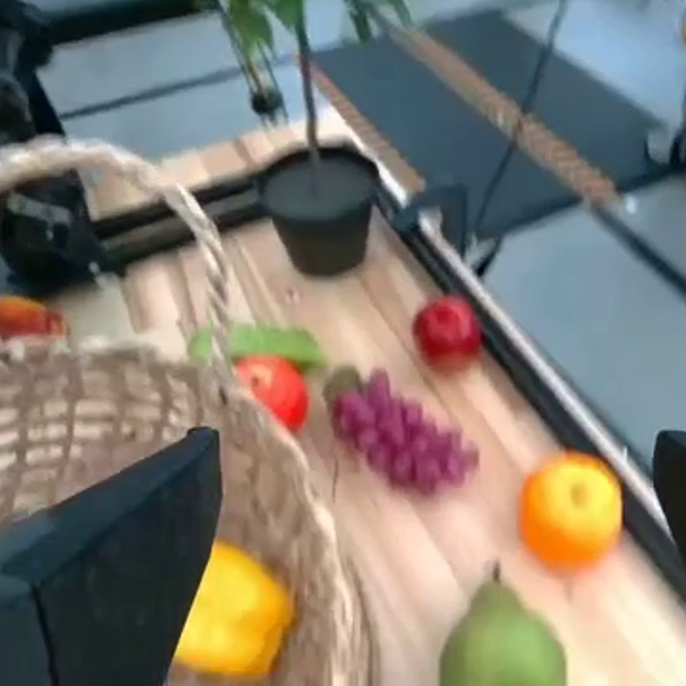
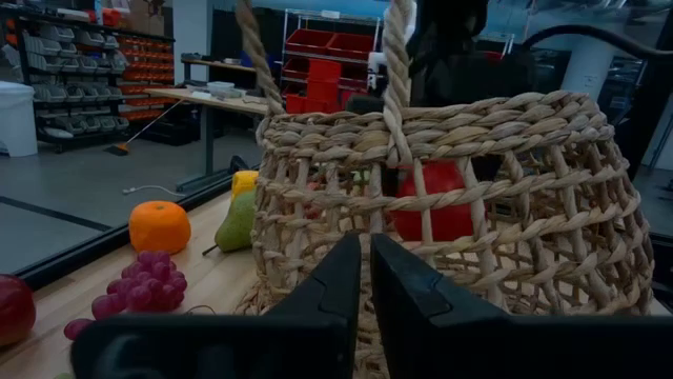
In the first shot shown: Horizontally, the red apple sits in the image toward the right.
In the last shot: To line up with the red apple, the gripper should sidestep left.
